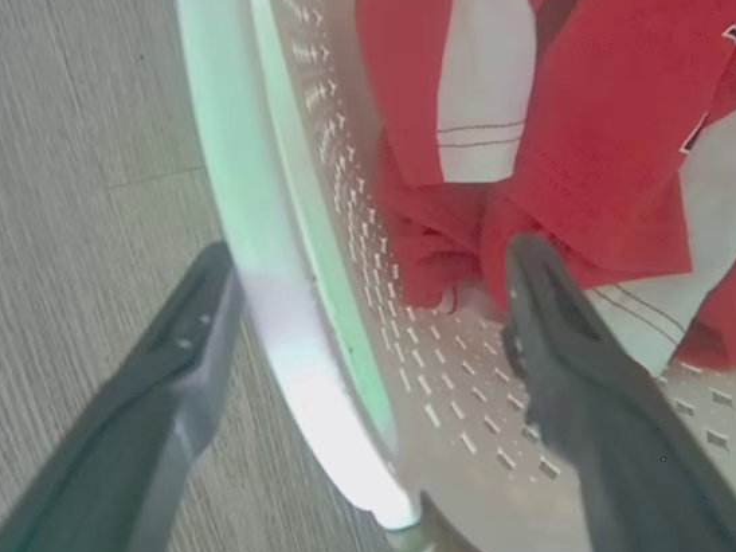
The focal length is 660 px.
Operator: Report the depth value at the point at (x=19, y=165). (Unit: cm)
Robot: 26.2 cm.
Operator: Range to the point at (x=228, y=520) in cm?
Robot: 32.1 cm.
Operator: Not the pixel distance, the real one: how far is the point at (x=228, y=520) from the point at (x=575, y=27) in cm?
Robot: 26.0 cm.
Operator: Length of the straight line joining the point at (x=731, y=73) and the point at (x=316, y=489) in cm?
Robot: 24.4 cm.
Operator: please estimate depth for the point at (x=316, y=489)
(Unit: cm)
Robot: 31.8 cm.
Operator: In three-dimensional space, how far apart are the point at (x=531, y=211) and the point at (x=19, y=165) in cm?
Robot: 19.9 cm.
